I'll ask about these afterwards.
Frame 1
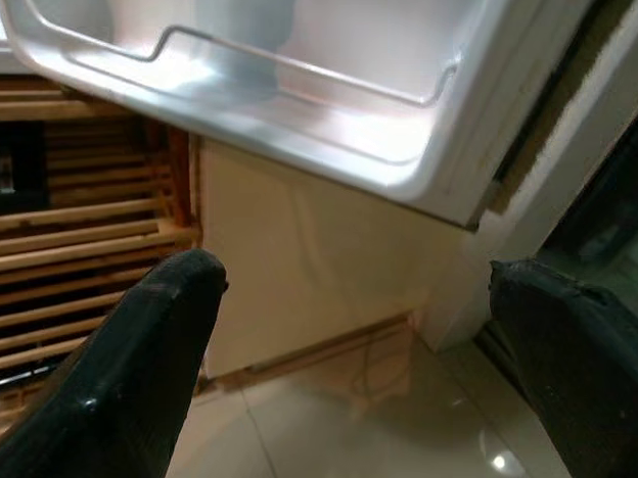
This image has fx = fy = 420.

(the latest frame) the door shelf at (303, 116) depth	10.5 inches
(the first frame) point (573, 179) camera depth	29.4 inches
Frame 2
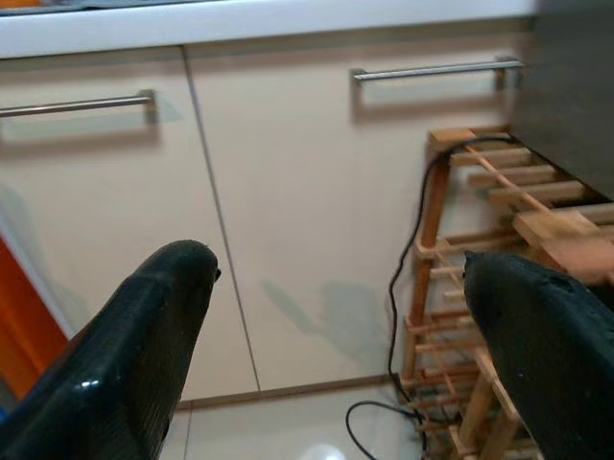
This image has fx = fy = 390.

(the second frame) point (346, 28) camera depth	16.1 inches
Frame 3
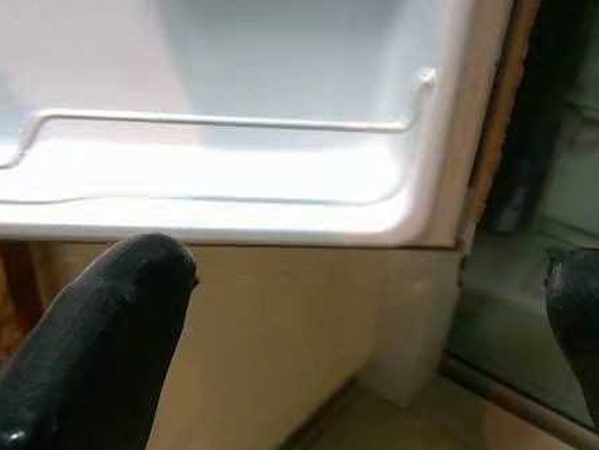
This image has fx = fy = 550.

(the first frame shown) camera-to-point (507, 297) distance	3.7 inches
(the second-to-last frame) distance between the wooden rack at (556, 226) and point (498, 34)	10.1 inches
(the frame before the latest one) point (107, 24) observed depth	15.2 inches
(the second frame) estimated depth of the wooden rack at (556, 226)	11.7 inches
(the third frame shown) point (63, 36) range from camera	11.2 inches
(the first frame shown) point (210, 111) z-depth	10.8 inches
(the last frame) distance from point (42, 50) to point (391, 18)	7.1 inches
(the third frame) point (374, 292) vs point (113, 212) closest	point (113, 212)
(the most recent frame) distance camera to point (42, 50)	11.3 inches
